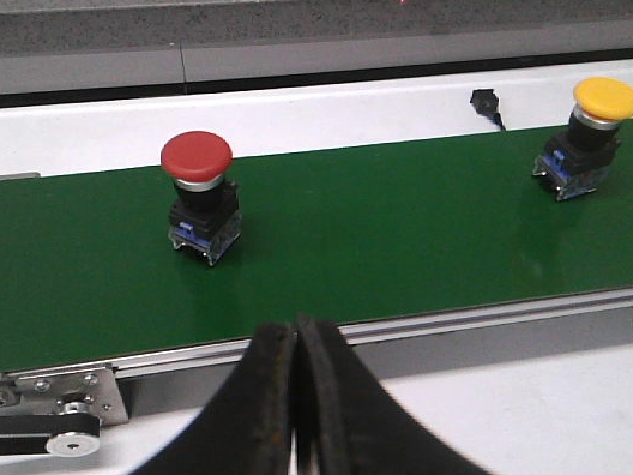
Prompt: what is distance of the spot at 357,82 to the camera
Give it in cm. Round it. Write numbers in words.
Response: Sixty-one centimetres

Prompt: Would you say the spot at 564,366 or the spot at 97,402 is farther from the camera?
Response: The spot at 564,366

Prompt: Which has more distance from the camera: the spot at 269,131 or the spot at 48,314?
Response: The spot at 269,131

Prompt: Could you work out the distance between the spot at 564,366 and the spot at 97,402? Give it in cm. Round it. Write numbers in words.
Response: Thirty centimetres

Prompt: depth of the spot at 96,282
Give it in cm. Round it. Write numbers in words.
Response: Thirty-four centimetres

Prompt: the depth at the spot at 383,28? Give it in cm. Round it. Write numbers in words.
Response: Fifty-six centimetres

